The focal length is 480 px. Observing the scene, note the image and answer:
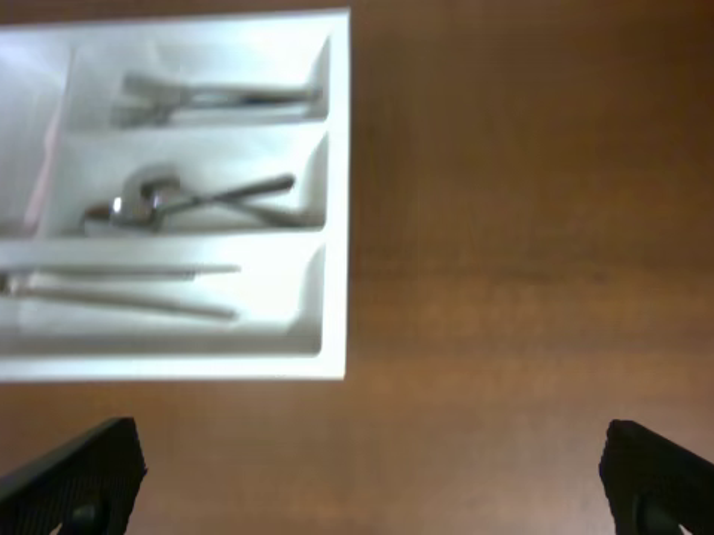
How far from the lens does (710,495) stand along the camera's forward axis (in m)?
0.065

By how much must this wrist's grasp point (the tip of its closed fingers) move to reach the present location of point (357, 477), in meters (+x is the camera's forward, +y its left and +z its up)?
(0.286, 0.001, -0.132)

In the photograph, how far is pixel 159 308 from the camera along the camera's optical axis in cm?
42.6

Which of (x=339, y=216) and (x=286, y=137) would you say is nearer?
(x=339, y=216)

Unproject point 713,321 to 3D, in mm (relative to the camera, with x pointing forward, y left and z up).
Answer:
(395, -298, -45)

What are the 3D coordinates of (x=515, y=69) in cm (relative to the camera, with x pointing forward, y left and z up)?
(48.0, -16.0, 20.0)

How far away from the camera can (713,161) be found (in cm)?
43.5

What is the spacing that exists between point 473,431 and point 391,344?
9.6cm

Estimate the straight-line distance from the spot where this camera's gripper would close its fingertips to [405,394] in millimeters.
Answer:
312

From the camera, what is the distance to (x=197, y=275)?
435 millimetres

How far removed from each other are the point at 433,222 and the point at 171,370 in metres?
0.251

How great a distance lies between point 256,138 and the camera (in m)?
0.444

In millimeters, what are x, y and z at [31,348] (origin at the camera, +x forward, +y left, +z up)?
(427, 286, -71)

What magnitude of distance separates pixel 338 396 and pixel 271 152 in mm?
232

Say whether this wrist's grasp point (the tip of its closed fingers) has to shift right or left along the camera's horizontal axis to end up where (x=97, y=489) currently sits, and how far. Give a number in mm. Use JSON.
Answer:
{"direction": "left", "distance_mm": 45}

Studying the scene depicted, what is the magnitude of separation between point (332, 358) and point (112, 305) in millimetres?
215

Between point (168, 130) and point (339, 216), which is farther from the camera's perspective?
point (168, 130)

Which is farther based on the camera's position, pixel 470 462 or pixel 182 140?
pixel 182 140

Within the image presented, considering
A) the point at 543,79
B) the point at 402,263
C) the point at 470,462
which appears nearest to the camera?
the point at 470,462

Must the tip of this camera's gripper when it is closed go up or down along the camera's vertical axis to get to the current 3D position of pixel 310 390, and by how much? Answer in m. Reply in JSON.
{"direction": "down", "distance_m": 0.068}

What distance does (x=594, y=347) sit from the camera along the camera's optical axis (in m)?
0.396

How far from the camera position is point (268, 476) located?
0.387 meters

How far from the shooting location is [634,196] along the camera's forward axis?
43.1 centimetres

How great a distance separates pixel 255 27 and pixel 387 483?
0.423 m

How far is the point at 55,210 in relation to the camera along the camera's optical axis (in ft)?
1.426

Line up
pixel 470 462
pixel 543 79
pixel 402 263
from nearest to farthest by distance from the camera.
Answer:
pixel 470 462 < pixel 402 263 < pixel 543 79

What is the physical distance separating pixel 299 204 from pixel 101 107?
227 millimetres
